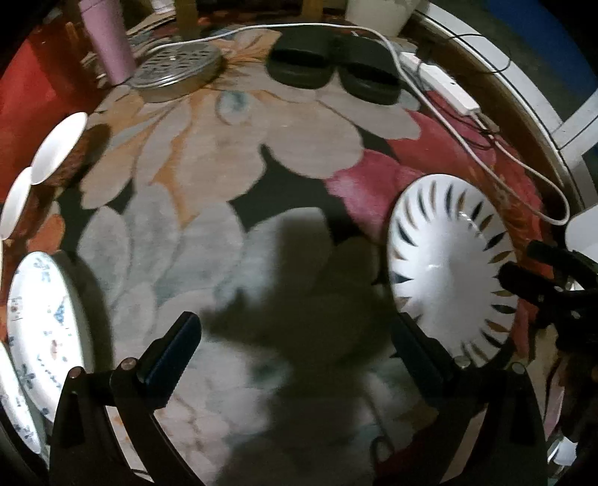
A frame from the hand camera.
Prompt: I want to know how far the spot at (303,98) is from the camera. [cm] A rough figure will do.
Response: The depth of the spot at (303,98) is 24 cm.

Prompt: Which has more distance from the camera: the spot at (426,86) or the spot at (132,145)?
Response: For the spot at (132,145) versus the spot at (426,86), the deeper object is the spot at (426,86).

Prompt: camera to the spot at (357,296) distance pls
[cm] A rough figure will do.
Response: The spot at (357,296) has a depth from the camera of 18 cm.

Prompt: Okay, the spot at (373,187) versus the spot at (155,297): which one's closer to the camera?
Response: Looking at the spot at (373,187) and the spot at (155,297), the camera sits closer to the spot at (155,297).

